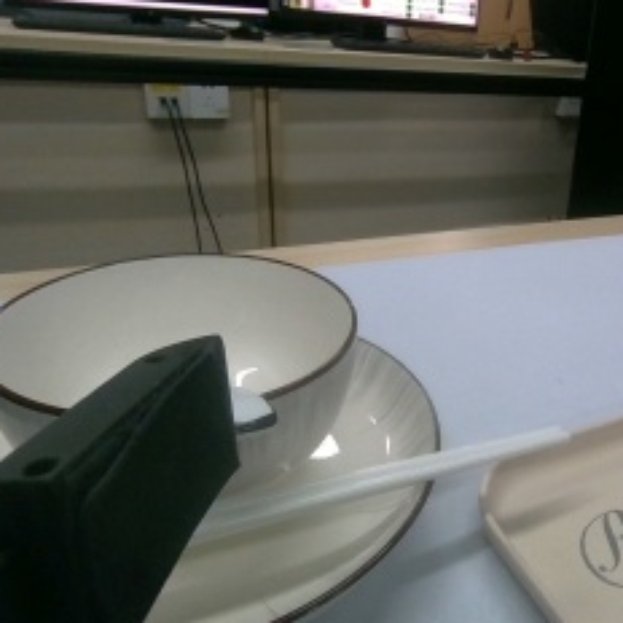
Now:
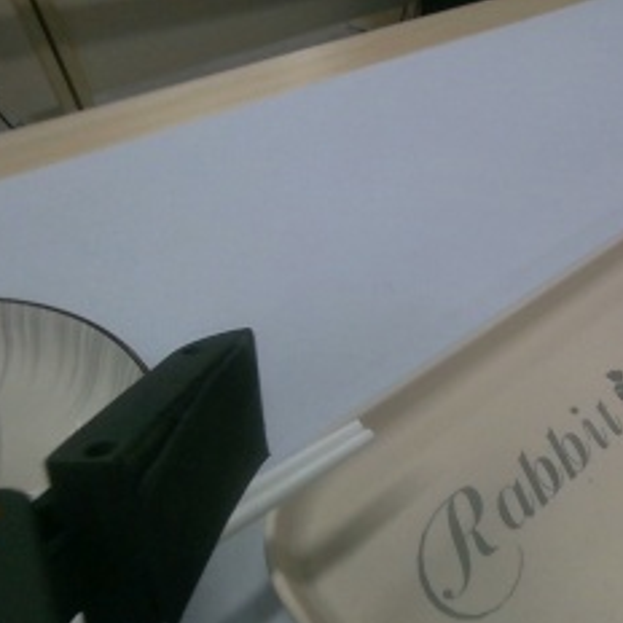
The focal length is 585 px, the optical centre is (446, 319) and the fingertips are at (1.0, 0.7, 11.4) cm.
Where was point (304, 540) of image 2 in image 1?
[500, 510]
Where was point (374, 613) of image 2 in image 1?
[548, 564]
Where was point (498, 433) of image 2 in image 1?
out of view
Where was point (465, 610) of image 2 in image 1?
[615, 581]
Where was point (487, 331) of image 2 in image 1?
out of view
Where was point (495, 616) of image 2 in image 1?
out of view
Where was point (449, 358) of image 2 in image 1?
[610, 424]
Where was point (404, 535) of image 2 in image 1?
[570, 527]
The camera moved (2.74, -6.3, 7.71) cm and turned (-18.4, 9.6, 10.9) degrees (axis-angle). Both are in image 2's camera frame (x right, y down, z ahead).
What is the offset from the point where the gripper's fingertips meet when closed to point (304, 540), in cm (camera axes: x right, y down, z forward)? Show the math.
In image 1: (500, 510)
Lens distortion: small
Corrected for the turn = (500, 510) rotated by (18.4, -9.6, -10.9) degrees = (417, 312)
Disparity in y = 312 - 540 = -228 px
Pixels from centre = 312 - 319 = -7 px
Depth = (focal length * move down - pixels from centre * move ahead) / disparity = (585 * (-6.3) - (-7) * 7.71) / (-228) = (-3685.5 - (-53.97)) / (-228) = -3631.53 / (-228) = 15.9 cm
Right of the camera = (x - centre x) * depth / focal length = (304 - 446) * 15.9 / 585 = -3.9 cm
Down from the camera = (y - centre y) * depth / focal length = (540 - 319) * 15.9 / 585 = 6.0 cm
Offset = (right, down, depth) - fingertips = (-3.9, 6.0, 15.9) - (1.0, 0.7, 11.4) = (-4.9, 5.3, 4.5) cm
Between the fingers? no
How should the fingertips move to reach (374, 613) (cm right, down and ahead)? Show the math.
In image 1: (548, 564)
Lens distortion: small
Corrected for the turn = (548, 564) rotated by (18.4, -9.6, -10.9) degrees = (469, 349)
Disparity in y = 349 - 613 = -264 px
Pixels from centre = 349 - 319 = 30 px
Depth = (focal length * move down - pixels from centre * move ahead) / disparity = (585 * (-6.3) - 30 * 7.71) / (-264) = (-3685.5 - 231.3) / (-264) = -3916.8 / (-264) = 14.8 cm
Right of the camera = (x - centre x) * depth / focal length = (374 - 446) * 14.8 / 585 = -1.8 cm
Down from the camera = (y - centre y) * depth / focal length = (613 - 319) * 14.8 / 585 = 7.4 cm
Offset = (right, down, depth) - fingertips = (-1.8, 7.4, 14.8) - (1.0, 0.7, 11.4) = (-2.8, 6.7, 3.4) cm
Between the fingers? no
